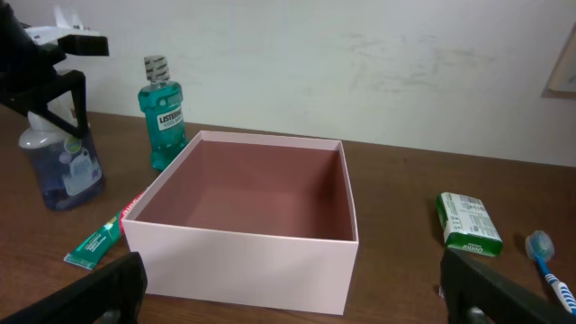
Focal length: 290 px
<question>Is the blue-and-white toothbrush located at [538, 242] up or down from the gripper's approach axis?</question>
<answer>down</answer>
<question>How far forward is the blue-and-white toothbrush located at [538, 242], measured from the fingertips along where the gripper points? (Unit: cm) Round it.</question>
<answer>roughly 20 cm</answer>
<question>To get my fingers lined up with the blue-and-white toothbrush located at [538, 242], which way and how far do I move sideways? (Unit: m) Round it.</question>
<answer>right 0.29 m</answer>
